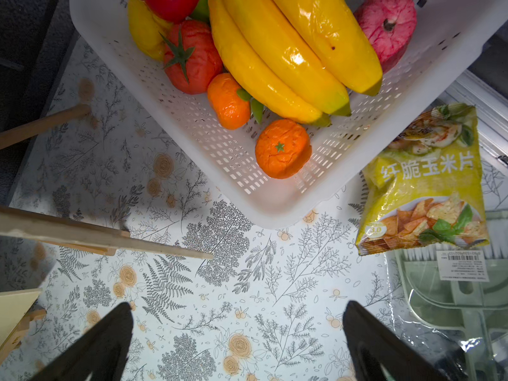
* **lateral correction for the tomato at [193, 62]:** left by 2 inches
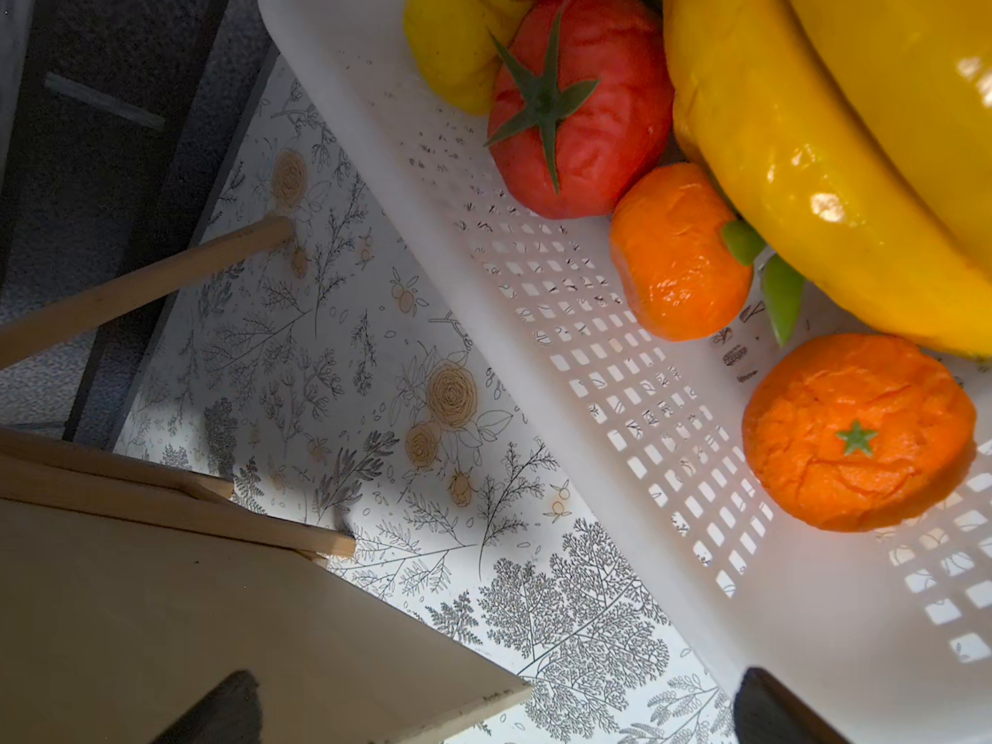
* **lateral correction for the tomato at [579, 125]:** right by 1 inch
